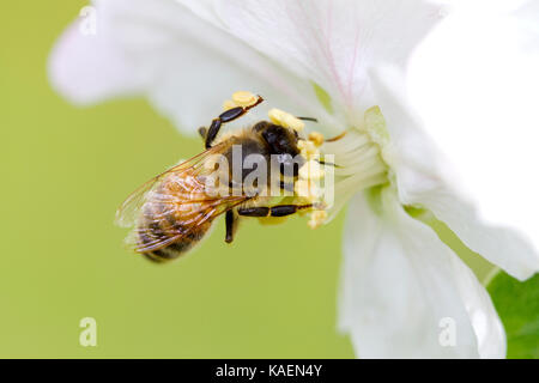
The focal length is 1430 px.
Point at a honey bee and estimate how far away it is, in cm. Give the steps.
Location: (188, 193)
Opposite edges: (128, 243), (310, 119)
Size in the image = sqrt((310 - 128)**2 + (243 - 119)**2) = 220 px
True size ~ 1.4 cm
Distance from the camera = focal length * true size / size in the image = 1430 * 1.4 / 220 = 9.1 cm
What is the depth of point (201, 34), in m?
0.10
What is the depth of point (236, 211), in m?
0.09
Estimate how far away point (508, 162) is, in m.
0.07
